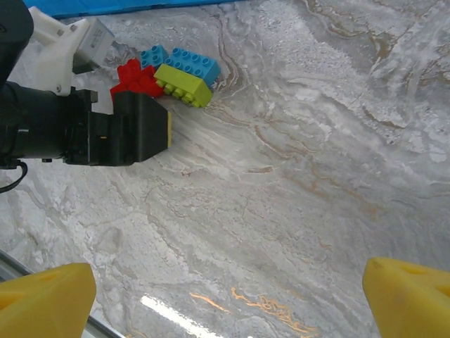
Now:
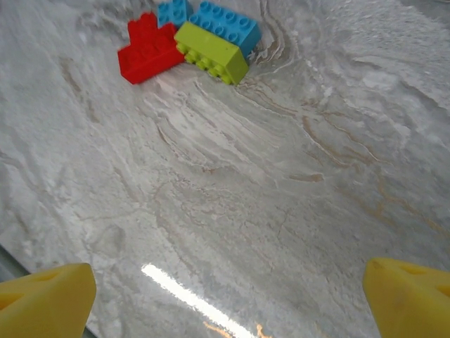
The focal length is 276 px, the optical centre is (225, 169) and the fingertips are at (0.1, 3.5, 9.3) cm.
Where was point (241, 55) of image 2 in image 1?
[205, 85]
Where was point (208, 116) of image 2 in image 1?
[184, 133]
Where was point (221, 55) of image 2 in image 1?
[189, 85]
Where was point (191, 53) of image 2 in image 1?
[167, 86]
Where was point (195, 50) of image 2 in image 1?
[170, 83]
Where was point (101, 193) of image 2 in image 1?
[101, 203]
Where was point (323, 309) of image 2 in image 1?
[280, 266]
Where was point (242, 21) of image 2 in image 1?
[204, 60]
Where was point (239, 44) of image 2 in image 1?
[203, 77]
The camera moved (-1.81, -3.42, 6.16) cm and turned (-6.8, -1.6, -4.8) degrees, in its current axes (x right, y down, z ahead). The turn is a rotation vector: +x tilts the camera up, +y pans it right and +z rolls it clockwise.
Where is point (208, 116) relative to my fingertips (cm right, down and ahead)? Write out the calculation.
Same point in image 1: (184, 133)
Lens distortion: small
Corrected for the turn = (184, 133) rotated by (6.8, 1.6, 4.8) degrees = (196, 96)
Disparity in y = 96 − 116 = -20 px
Pixels from centre = 96 − 169 = -73 px
Depth = (focal length × move down − pixels from centre × move ahead) / disparity = (276 × (-3.42) − (-73) × 6.16) / (-20) = (-943.92 − (-449.68)) / (-20) = -494.24 / (-20) = 24.7 cm
Right of the camera = (x − centre x) × depth / focal length = (208 − 225) × 24.7 / 276 = -1.5 cm
Down from the camera = (y − centre y) × depth / focal length = (116 − 169) × 24.7 / 276 = -4.7 cm
From the fingertips = (right, down, depth) − fingertips = (-1.5, -4.7, 24.7) − (0.1, 3.5, 9.3) = (-1.6, -8.2, 15.4) cm
Between the fingers? no
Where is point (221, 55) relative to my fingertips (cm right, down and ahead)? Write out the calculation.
Same point in image 1: (189, 85)
Lens distortion: small
Corrected for the turn = (189, 85) rotated by (6.8, 1.6, 4.8) degrees = (204, 45)
Disparity in x = 204 − 221 = -17 px
Pixels from centre = 204 − 225 = -21 px
Depth = (focal length × move right − pixels from centre × move ahead) / disparity = (276 × (-1.81) − (-21) × 6.16) / (-17) = (-499.56 − (-129.36)) / (-17) = -370.2 / (-17) = 21.8 cm
Right of the camera = (x − centre x) × depth / focal length = (221 − 225) × 21.8 / 276 = -0.3 cm
Down from the camera = (y − centre y) × depth / focal length = (55 − 169) × 21.8 / 276 = -9.0 cm
From the fingertips = (right, down, depth) − fingertips = (-0.3, -9.0, 21.8) − (0.1, 3.5, 9.3) = (-0.4, -12.5, 12.5) cm
Between the fingers? no
